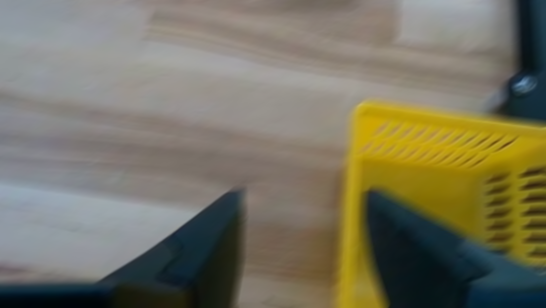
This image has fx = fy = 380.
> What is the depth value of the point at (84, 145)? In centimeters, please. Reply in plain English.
23.0 cm, roughly.
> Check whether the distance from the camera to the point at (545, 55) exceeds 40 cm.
No
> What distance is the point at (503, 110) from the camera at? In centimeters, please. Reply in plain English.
25.8 cm, roughly.
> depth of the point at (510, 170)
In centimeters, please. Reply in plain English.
I'd estimate 21.8 cm.
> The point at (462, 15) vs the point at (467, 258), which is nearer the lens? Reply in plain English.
I'd say the point at (467, 258).
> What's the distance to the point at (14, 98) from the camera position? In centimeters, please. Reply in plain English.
Looks like 23.3 cm.
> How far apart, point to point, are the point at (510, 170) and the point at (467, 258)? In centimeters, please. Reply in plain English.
They're about 18.5 cm apart.
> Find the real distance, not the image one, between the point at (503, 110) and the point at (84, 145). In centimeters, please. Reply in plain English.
Around 27.8 cm, point to point.
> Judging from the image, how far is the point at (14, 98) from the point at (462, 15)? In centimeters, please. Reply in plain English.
Roughly 31.2 cm in a straight line.
